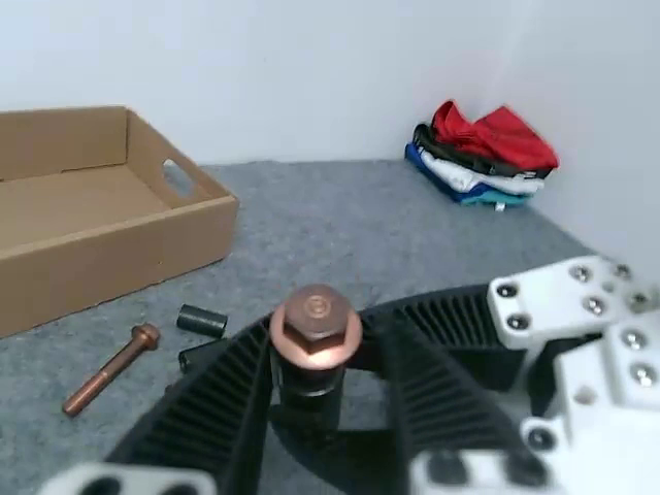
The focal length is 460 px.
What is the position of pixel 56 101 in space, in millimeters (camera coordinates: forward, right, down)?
(441, -257, -138)

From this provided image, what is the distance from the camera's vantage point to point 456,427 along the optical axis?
0.083m

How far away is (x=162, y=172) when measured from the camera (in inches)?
18.13

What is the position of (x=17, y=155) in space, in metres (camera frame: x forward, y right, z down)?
(0.420, -0.281, -0.083)

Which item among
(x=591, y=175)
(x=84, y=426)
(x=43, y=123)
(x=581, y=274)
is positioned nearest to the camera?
(x=581, y=274)

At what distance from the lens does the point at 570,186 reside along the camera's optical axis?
68.3 centimetres

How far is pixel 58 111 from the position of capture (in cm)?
42.6

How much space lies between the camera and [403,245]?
1.763 ft

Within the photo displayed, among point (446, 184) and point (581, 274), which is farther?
point (446, 184)

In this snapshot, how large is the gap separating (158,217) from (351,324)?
0.266 meters

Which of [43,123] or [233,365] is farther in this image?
[43,123]

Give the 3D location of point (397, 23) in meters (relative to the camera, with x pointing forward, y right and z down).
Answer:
(0.595, 0.088, -0.286)

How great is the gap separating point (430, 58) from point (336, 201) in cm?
26.4

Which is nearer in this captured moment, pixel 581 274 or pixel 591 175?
pixel 581 274

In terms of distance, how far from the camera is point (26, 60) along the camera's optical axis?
40.7cm

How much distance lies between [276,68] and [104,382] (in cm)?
39.3

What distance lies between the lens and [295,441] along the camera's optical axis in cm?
12.6

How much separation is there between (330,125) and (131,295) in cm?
37.7

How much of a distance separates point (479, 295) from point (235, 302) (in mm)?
284

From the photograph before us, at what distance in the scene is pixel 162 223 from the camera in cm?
34.2

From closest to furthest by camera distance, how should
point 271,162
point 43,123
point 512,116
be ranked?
point 43,123 < point 271,162 < point 512,116

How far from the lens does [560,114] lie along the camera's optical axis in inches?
26.80

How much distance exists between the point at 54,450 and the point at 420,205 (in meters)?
0.495
